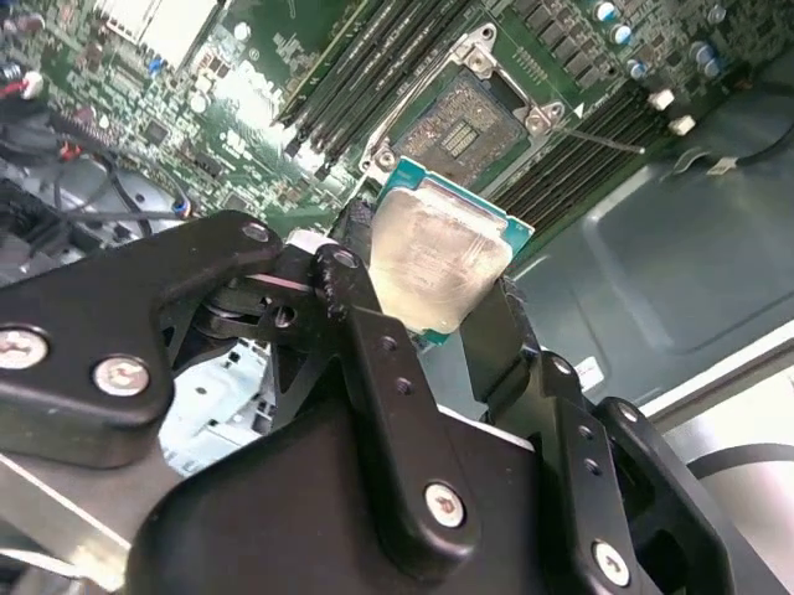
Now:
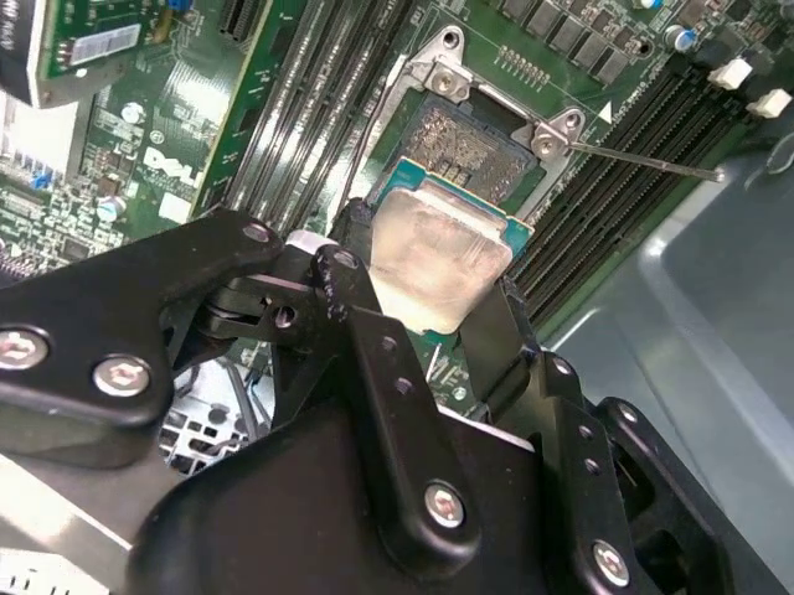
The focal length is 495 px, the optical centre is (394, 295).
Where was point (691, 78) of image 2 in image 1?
[637, 97]
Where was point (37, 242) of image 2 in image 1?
[126, 118]
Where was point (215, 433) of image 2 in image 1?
hidden
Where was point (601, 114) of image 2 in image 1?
[575, 110]
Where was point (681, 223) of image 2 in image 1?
[613, 202]
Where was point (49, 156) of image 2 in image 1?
[168, 49]
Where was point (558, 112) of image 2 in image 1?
[548, 102]
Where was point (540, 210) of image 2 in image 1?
[521, 172]
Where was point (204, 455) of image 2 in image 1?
hidden
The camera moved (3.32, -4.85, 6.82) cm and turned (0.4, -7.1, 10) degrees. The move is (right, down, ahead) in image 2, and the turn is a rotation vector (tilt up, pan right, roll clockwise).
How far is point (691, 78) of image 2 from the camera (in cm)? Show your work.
Match in image 1: (637, 97)
Lens distortion: small
With the camera's turn undone = (637, 97) rotated by (-0.4, 7.1, -10) degrees = (675, 40)
Shift in y = 40 - 78 = -38 px
Pixels from centre = 40 - 295 = -255 px
Depth = (focal length * move down - pixels from centre * move ahead) / shift = (495 * (-4.85) - (-255) * 6.82) / (-38) = (-2400.75 - (-1739.1)) / (-38) = -661.65 / (-38) = 17.4 cm
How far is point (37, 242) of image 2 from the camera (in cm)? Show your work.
Match in image 1: (126, 118)
Lens distortion: small
With the camera's turn undone = (126, 118) rotated by (-0.4, 7.1, -10) degrees = (177, 173)
Shift in x = 177 - 37 = 140 px
Pixels from centre = 177 - 394 = -217 px
Depth = (focal length * move right - pixels from centre * move ahead) / shift = (495 * 3.32 - (-217) * 6.82) / 140 = (1643.4 - (-1479.94)) / 140 = 3123.34 / 140 = 22.3 cm
